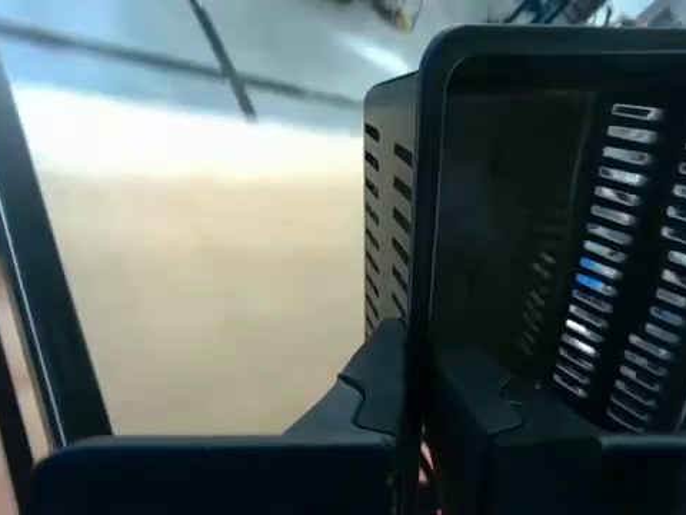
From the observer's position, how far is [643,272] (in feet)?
0.490

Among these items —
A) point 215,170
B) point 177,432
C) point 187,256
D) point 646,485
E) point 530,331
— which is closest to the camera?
point 646,485

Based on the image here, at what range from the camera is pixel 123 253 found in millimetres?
370

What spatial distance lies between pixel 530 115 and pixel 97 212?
339mm

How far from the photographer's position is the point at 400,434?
0.210ft

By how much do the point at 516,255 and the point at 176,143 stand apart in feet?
1.257

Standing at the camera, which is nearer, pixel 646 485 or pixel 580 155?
pixel 646 485

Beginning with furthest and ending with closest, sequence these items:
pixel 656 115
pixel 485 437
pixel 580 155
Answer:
pixel 580 155, pixel 656 115, pixel 485 437

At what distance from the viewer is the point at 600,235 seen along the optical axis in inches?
6.37

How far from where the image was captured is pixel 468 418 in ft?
0.216

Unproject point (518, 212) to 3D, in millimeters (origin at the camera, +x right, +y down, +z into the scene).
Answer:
(65, -17, 168)

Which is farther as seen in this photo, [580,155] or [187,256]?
[187,256]

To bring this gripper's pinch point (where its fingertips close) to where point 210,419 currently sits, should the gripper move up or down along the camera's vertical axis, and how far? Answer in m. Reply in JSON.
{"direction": "down", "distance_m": 0.096}

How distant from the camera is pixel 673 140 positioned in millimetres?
136

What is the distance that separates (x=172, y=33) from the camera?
191.4cm

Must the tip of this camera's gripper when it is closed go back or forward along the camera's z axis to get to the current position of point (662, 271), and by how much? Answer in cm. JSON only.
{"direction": "forward", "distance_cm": 3.5}

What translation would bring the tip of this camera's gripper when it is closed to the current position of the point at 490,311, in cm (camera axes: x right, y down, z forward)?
(4.1, 0.1, 7.1)

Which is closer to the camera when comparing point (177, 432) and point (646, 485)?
point (646, 485)

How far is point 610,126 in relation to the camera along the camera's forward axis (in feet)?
0.506

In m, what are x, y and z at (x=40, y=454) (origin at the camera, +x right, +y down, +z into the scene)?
(-0.171, 0.112, 0.272)

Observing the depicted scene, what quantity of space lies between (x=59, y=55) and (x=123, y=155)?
1432 millimetres

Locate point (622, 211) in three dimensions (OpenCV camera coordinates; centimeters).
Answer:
(9.7, -1.6, 15.4)

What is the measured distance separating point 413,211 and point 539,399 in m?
0.041

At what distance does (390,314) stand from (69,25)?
194.4cm

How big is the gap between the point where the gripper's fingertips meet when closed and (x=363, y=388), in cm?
4.1

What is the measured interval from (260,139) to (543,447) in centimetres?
53.1

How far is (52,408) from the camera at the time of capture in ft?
0.433
